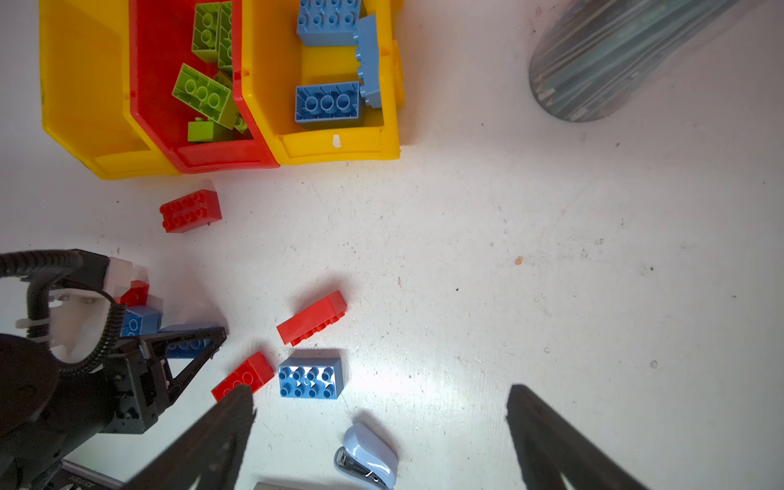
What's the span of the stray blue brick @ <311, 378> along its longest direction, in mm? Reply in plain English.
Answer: Looks like 65 millimetres.
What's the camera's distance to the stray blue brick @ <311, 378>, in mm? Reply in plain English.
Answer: 276 millimetres or so.
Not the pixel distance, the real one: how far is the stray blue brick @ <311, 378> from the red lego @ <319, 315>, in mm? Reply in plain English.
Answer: approx 65 millimetres
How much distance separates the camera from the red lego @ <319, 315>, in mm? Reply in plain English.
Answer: About 262 millimetres from the camera.
